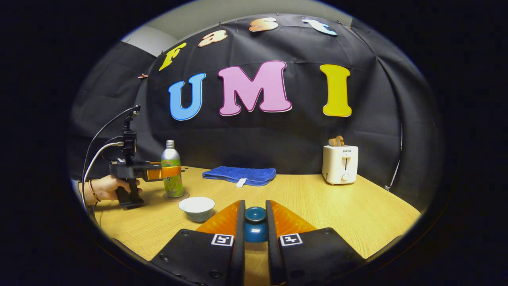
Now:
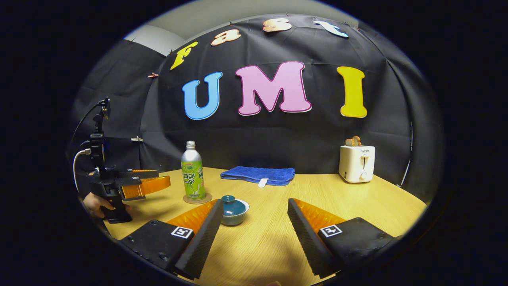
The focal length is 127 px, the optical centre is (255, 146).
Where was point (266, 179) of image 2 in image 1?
[244, 179]
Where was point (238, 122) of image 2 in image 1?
[220, 123]
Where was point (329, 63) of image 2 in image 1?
[312, 62]
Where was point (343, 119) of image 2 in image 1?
[326, 118]
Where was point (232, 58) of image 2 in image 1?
[216, 59]
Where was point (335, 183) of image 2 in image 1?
[316, 184]
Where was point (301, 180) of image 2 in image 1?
[281, 180]
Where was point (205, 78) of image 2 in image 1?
[190, 80]
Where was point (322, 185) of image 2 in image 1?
[302, 186]
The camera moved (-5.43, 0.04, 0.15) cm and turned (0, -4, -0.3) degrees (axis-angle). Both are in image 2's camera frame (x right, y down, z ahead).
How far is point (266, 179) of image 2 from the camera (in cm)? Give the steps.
Match in image 1: (244, 179)
Lens distortion: too large to triangulate
Estimated depth ≈ 52.4 cm
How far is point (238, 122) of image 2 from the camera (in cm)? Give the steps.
Match in image 1: (220, 123)
Lens distortion: small
Corrected for the turn = (220, 123) rotated by (0, 4, 0.3) degrees = (229, 123)
Parallax in x = 229 - 238 = -9 px, too small to triangulate
Estimated depth ≈ 67.6 cm
